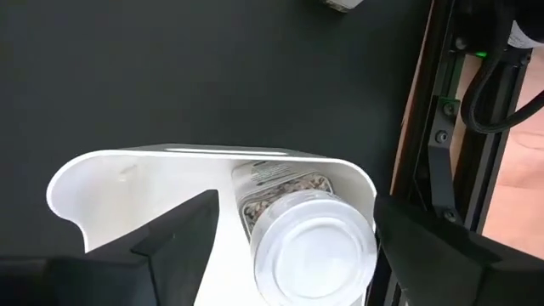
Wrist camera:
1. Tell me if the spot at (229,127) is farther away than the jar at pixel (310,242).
yes
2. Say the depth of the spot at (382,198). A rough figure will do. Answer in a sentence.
The camera is 10 centimeters from the spot at (382,198).
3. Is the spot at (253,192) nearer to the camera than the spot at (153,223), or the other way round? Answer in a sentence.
The spot at (153,223) is closer to the camera.
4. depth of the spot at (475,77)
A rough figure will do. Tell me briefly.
Somewhere near 18 centimeters.
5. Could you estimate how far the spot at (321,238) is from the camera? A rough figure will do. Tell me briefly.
Maybe 9 centimeters.
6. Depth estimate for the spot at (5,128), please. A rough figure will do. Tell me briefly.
17 centimeters or so.
